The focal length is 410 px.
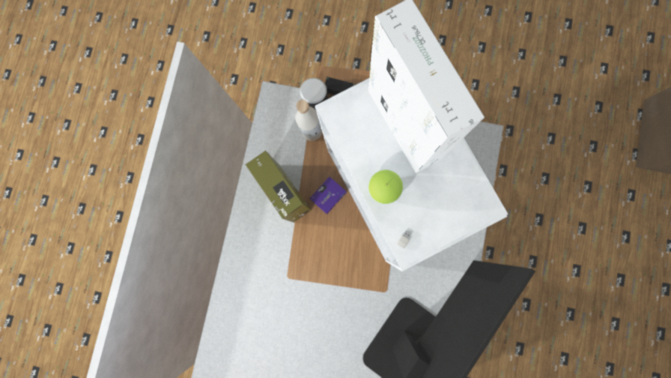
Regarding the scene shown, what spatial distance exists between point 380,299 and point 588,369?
1391mm

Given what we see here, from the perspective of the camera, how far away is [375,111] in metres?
0.805

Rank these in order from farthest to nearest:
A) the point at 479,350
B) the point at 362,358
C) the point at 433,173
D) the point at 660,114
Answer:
the point at 660,114, the point at 362,358, the point at 433,173, the point at 479,350

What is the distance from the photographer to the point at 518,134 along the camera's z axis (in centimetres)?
206.2

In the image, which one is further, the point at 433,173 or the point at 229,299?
the point at 229,299

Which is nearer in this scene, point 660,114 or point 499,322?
point 499,322

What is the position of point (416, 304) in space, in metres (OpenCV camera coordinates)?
(0.223, 0.319, 1.140)

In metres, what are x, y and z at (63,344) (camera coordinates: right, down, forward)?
(-1.346, 0.768, 2.033)

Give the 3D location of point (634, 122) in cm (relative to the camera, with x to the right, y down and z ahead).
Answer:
(148.6, -32.9, 204.2)

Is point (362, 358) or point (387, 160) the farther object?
point (362, 358)

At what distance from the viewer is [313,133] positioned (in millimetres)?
1146

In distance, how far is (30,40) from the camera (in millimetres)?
2255

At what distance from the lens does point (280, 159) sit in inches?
48.10

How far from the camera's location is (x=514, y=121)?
207.2cm

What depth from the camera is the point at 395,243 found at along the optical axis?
771mm

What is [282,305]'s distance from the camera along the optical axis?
116.6cm

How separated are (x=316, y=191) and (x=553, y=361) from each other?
1525 millimetres

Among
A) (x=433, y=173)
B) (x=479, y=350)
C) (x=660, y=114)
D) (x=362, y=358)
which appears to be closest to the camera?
(x=479, y=350)

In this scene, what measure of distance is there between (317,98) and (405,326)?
2.201 ft

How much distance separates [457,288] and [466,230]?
32.2 centimetres

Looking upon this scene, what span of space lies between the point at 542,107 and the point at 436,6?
757 mm

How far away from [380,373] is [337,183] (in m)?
0.537

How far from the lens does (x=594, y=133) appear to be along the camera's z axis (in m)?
2.045
